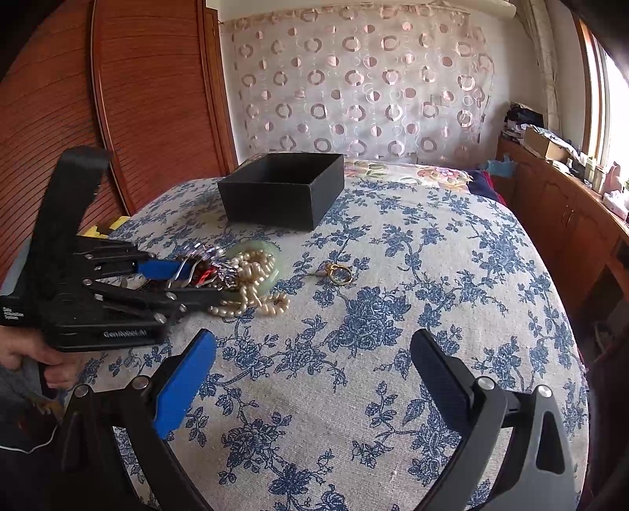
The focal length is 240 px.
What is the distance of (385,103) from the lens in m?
1.60

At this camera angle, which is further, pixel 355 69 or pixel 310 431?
pixel 355 69

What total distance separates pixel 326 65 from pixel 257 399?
2211 millimetres

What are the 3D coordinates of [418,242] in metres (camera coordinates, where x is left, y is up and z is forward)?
(-0.114, 0.025, 0.244)

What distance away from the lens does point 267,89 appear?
5.693 feet

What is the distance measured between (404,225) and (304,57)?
209.5 cm

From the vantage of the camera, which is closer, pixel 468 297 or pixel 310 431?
pixel 310 431

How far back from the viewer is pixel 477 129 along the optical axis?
4.707 feet

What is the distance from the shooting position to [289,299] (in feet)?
0.65

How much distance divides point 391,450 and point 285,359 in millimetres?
93

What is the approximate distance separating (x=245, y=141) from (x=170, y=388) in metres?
2.51

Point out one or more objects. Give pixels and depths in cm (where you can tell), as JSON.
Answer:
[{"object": "curtain", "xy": [354, 87], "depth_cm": 157.6}, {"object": "gold ring", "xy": [340, 273]}, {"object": "reddish wooden panel", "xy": [138, 98], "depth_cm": 63.4}, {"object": "pale cloth", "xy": [393, 315], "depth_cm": 17.7}]

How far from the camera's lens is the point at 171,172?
966 mm

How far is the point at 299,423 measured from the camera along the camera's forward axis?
0.397 feet

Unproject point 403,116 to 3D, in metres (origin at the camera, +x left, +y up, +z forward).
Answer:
(-0.750, 1.236, 1.628)

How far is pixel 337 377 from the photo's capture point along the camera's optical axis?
143 millimetres

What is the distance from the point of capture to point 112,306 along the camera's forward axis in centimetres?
10.1

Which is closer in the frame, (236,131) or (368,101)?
(368,101)
